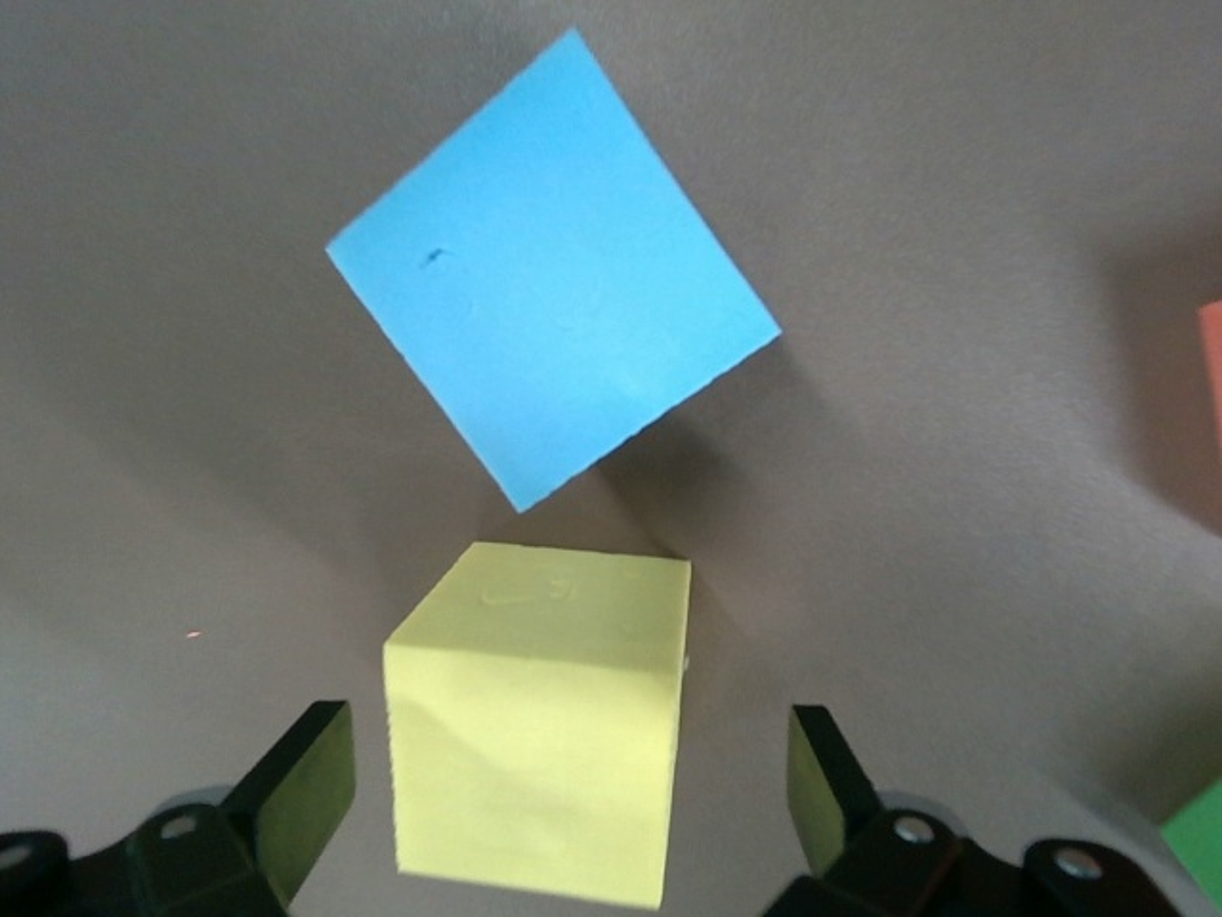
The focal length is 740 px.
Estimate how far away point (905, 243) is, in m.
0.173
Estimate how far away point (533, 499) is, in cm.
14.2
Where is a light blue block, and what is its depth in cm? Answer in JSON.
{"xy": [550, 258], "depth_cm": 12.9}
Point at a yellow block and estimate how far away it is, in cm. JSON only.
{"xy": [539, 734], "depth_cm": 15.5}
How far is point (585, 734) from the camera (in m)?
0.154
